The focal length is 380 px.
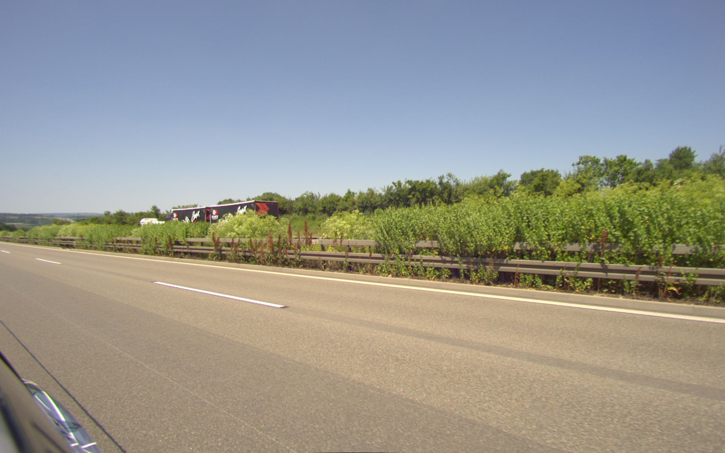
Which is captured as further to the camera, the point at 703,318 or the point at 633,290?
the point at 633,290

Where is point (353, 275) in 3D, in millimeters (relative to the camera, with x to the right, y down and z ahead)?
(-124, 1575, 12309)

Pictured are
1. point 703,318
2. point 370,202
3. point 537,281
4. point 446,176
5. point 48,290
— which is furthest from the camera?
point 370,202

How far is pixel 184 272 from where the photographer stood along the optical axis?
48.3 ft

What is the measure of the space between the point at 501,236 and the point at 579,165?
27.8 meters

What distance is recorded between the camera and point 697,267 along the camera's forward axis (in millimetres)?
7186

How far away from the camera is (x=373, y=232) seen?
38.8 ft

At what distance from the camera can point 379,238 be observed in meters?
11.7

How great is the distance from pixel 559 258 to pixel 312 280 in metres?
7.07

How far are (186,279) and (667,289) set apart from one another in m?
12.7

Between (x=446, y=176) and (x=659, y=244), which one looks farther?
(x=446, y=176)

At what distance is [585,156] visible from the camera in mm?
31692

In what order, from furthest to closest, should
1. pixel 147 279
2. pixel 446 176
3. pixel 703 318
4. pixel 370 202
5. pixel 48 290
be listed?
pixel 370 202
pixel 446 176
pixel 147 279
pixel 48 290
pixel 703 318

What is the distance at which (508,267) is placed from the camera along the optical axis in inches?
367

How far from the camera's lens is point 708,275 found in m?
6.93

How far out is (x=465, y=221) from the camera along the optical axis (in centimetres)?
990

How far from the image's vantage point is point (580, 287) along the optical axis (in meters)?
8.31

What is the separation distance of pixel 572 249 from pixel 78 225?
4854 centimetres

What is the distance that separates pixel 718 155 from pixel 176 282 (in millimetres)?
35074

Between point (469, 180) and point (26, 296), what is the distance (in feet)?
112

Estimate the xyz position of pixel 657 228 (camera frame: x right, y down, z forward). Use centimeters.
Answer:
(592, 6, 741)

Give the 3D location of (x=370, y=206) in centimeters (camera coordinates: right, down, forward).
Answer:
(172, -221, 4573)

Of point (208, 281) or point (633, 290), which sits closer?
point (633, 290)
